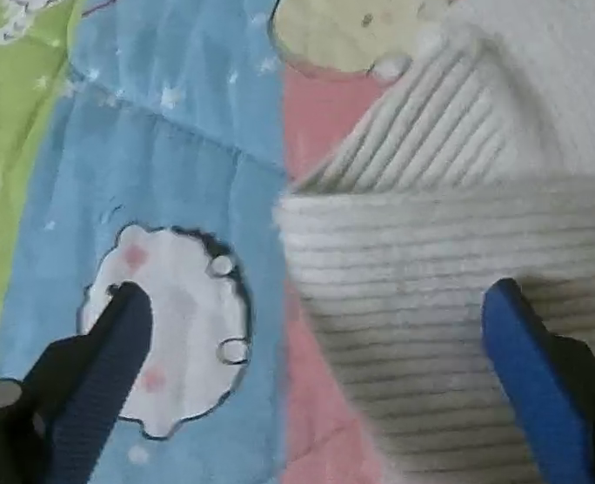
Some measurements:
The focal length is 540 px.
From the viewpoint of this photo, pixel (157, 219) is 0.19 m away.
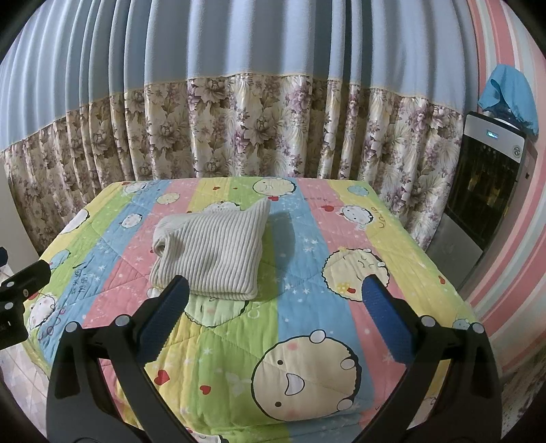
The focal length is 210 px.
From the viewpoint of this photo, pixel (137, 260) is 0.37 m away.
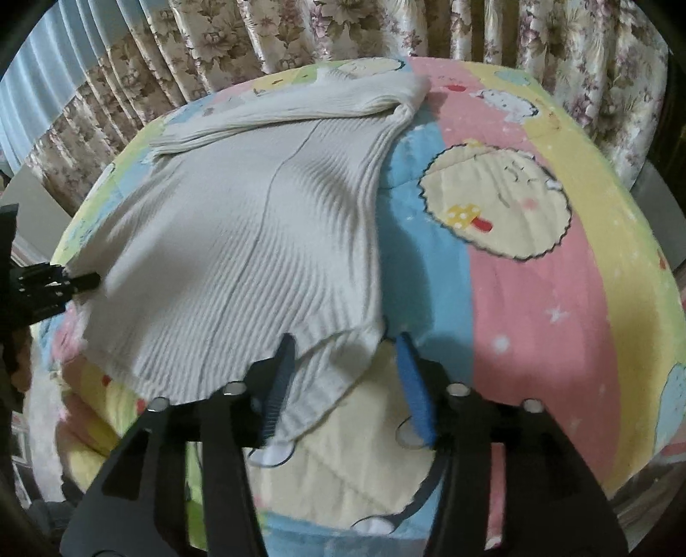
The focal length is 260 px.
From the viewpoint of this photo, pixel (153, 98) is 0.64 m away.
